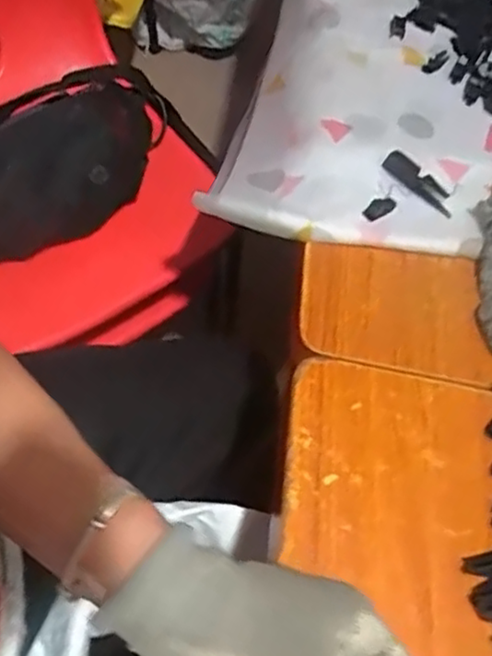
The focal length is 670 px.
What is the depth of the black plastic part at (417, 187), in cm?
51.7
